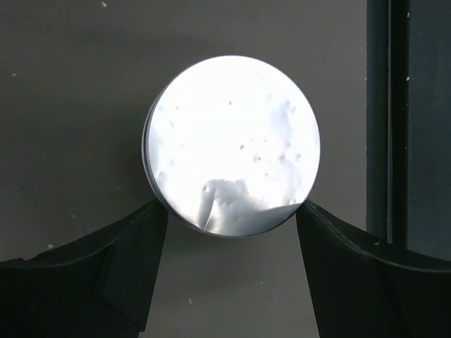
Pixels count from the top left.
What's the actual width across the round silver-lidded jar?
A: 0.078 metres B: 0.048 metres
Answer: A
